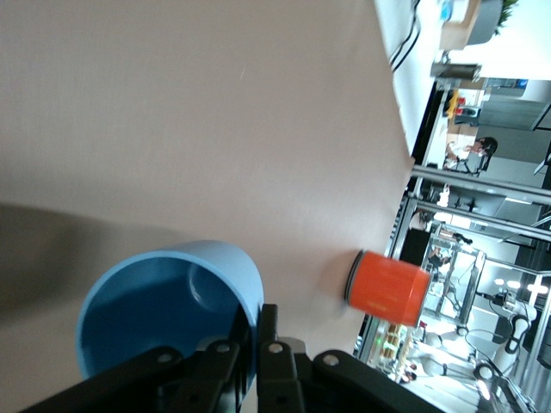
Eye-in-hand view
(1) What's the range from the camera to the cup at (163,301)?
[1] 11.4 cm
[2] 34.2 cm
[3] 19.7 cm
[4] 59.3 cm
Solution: [3] 19.7 cm
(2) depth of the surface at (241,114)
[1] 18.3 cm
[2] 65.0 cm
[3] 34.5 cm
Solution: [3] 34.5 cm
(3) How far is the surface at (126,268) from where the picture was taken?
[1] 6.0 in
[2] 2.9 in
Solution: [1] 6.0 in
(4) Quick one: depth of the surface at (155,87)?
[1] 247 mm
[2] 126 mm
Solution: [1] 247 mm
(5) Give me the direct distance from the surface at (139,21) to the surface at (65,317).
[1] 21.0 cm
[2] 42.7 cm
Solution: [1] 21.0 cm
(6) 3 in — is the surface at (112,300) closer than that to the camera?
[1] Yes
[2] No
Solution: [2] No
